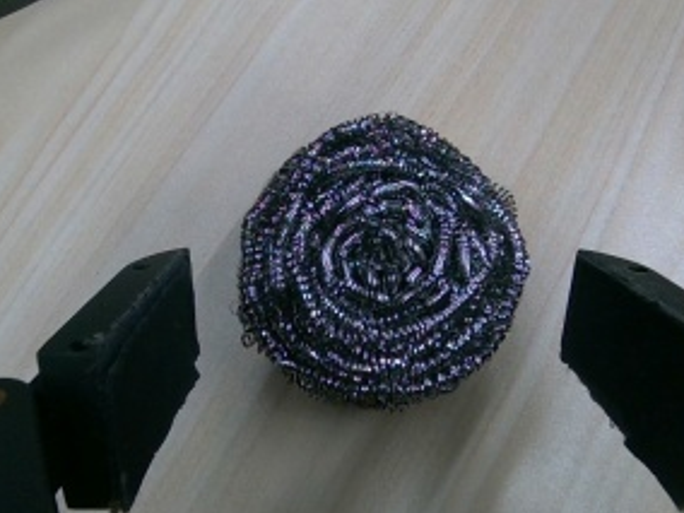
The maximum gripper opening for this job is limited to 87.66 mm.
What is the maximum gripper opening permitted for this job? The maximum permitted gripper opening is 87.66 mm.
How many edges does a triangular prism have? A triangular prism has nine edges.
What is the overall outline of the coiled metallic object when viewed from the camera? Its outline is roughly circular.
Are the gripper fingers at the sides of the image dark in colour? Yes, they are.
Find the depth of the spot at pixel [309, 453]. The spot at pixel [309, 453] lies at roughly 12.7 centimetres from the camera.
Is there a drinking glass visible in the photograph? No, there is not.
